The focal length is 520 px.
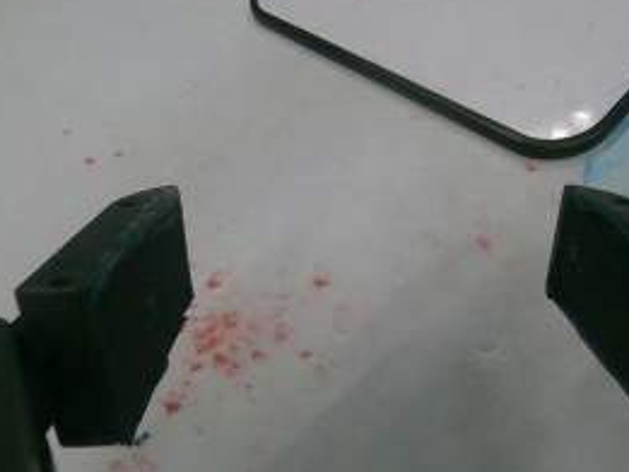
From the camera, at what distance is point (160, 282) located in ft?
0.32

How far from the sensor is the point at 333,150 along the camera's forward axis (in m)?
0.17

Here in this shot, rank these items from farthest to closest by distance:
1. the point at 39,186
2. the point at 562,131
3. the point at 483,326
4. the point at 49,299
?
the point at 39,186
the point at 562,131
the point at 483,326
the point at 49,299

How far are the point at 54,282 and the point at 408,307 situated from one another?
0.280ft

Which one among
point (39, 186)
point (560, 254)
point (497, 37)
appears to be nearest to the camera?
point (560, 254)

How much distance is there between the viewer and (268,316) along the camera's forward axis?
14.4 centimetres

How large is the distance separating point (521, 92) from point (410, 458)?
11.3cm

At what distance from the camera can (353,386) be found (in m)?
0.13

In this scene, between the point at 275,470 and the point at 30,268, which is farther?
the point at 30,268

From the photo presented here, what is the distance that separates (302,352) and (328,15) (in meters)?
0.14

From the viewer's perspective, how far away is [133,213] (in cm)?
9.8

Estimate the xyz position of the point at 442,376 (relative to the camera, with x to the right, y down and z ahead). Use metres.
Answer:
(0.031, 0.034, 0.122)

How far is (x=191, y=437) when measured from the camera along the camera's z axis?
0.429ft

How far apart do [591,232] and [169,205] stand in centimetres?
8.0

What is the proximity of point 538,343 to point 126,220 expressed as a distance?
0.309ft

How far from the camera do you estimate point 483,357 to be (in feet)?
0.40

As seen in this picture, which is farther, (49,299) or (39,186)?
(39,186)

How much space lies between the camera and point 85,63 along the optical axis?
9.46 inches

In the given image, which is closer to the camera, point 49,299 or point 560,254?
point 49,299

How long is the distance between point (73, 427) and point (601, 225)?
0.09m

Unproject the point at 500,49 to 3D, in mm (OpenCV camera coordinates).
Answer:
(62, -62, 172)

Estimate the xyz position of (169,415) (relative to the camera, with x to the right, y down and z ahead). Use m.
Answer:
(-0.037, 0.046, 0.136)

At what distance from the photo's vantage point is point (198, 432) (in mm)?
131
